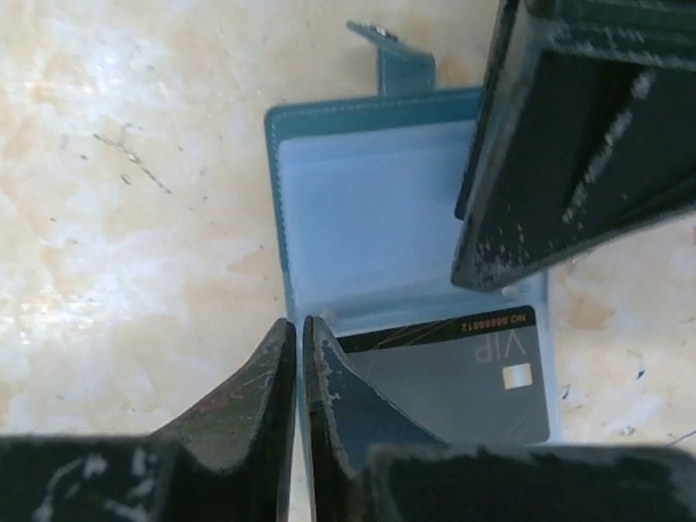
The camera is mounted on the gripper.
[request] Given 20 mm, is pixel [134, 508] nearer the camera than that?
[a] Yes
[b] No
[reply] b
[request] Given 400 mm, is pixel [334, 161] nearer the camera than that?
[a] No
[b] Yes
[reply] b
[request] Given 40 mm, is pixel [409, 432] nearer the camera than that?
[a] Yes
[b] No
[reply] b
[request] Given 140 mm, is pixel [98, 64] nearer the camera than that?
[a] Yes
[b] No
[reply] b
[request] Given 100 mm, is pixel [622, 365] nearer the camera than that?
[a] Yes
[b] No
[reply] b
